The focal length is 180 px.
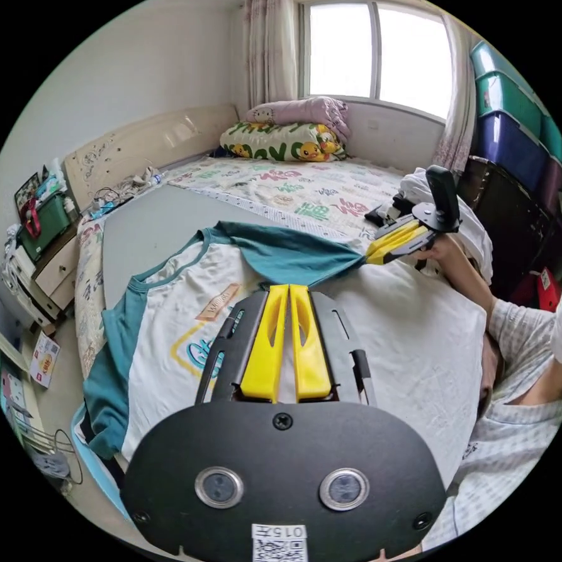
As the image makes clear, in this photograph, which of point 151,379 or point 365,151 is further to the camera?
point 365,151

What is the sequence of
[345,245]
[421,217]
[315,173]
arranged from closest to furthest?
[421,217], [345,245], [315,173]

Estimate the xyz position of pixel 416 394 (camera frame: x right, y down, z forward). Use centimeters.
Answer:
(21.6, 18.2, 19.6)

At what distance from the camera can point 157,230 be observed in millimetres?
575

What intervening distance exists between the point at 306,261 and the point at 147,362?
0.389 m

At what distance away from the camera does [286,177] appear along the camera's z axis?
2.931 feet

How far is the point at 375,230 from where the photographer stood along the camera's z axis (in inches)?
20.70

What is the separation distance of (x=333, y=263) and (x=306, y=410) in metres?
0.361

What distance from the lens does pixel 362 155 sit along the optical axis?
1.488 meters

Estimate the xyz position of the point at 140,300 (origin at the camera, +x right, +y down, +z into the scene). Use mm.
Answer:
(-338, 45, 343)

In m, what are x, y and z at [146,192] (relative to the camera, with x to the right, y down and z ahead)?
(-1.041, -0.681, 1.036)

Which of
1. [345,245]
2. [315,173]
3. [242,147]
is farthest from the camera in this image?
[242,147]

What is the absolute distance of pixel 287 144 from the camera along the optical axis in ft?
3.898

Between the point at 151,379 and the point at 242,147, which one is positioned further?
the point at 242,147

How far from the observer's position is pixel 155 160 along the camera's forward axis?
1.477m

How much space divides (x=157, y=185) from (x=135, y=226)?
0.822 metres

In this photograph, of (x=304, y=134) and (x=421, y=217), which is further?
(x=304, y=134)

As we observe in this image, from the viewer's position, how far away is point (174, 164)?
5.430 feet

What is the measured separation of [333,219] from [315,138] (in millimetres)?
1037

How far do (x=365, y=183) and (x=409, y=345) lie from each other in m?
0.963

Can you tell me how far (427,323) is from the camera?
27.8cm

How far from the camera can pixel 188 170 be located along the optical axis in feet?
4.314

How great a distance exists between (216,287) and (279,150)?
142.5 cm
